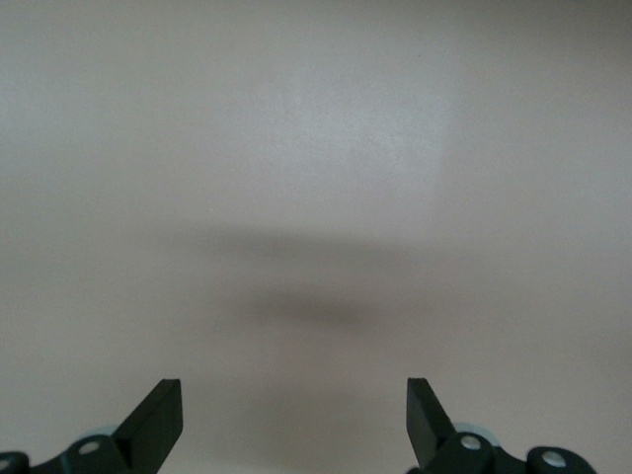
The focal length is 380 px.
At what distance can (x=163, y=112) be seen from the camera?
45.4cm

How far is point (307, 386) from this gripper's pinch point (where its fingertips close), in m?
0.368

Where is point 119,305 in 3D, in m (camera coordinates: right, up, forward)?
(-0.260, -0.084, 0.497)

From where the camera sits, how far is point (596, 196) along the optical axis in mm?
455

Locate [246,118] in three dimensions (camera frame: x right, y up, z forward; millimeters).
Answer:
(-86, 146, 453)

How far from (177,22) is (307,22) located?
15.0 cm

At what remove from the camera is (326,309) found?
1.605ft

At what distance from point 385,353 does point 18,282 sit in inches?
19.21

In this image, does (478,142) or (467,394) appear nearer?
(478,142)

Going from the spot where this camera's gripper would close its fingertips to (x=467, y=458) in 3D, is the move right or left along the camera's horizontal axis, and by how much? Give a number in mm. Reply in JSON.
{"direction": "right", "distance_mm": 48}

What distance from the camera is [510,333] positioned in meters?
0.487

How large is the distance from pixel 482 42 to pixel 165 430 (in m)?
0.480

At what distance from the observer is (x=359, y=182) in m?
0.461

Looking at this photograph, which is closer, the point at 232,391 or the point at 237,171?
the point at 237,171

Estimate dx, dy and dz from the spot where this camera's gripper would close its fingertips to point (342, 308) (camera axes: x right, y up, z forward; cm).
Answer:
(4.0, -2.3, 32.4)

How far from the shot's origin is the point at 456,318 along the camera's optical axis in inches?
19.14

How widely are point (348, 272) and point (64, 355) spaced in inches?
15.63

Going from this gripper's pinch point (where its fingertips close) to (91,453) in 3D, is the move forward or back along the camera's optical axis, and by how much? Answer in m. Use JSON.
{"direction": "back", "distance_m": 0.063}

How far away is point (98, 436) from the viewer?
0.109 m

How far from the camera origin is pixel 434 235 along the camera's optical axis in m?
0.469

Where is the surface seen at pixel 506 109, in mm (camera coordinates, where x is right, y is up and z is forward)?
(217, 154, 442)

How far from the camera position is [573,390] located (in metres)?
0.498

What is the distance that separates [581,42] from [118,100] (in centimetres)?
53.7

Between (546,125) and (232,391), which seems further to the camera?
(232,391)

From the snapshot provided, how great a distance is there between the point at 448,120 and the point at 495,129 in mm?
56
